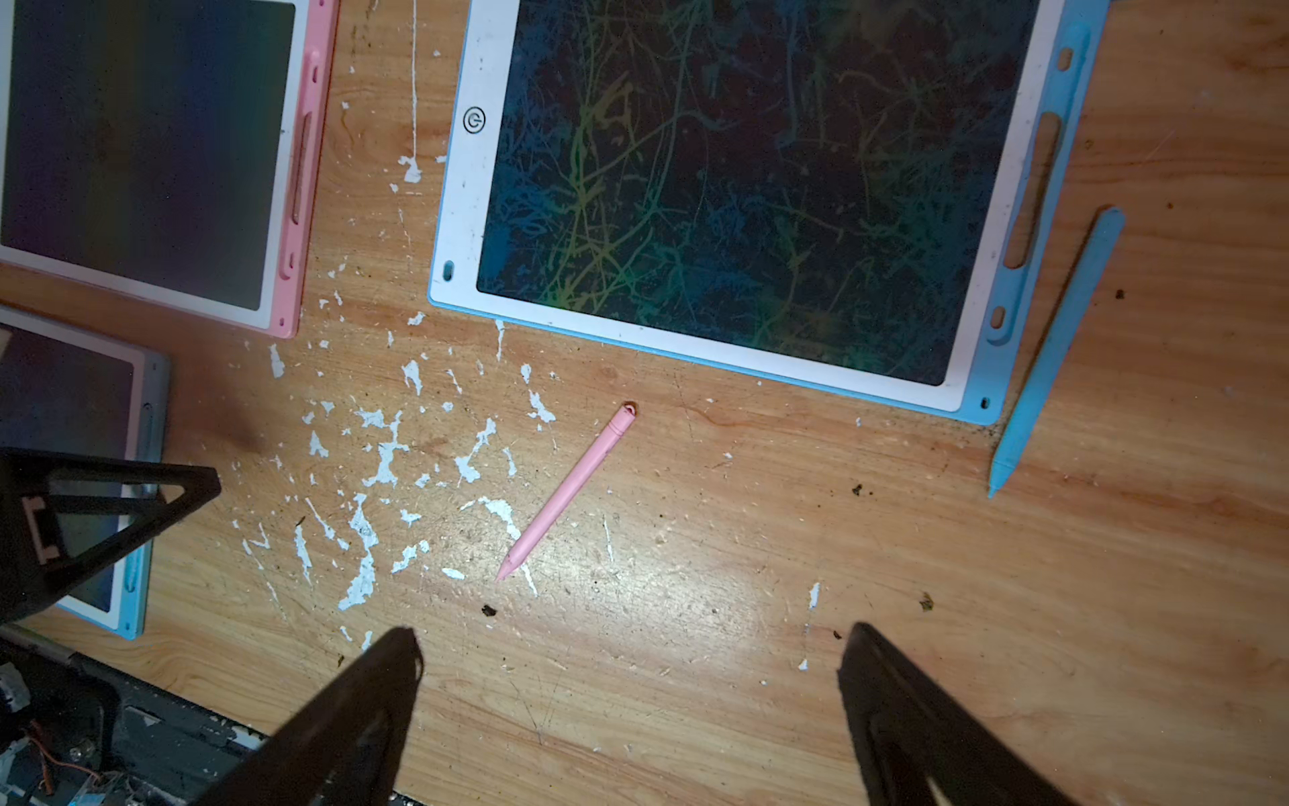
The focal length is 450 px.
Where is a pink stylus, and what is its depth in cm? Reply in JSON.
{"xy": [566, 492], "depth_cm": 23.8}
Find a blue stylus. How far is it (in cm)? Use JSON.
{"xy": [1060, 348], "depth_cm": 19.1}
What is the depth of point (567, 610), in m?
0.245
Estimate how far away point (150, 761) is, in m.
0.321
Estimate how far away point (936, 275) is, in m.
0.198
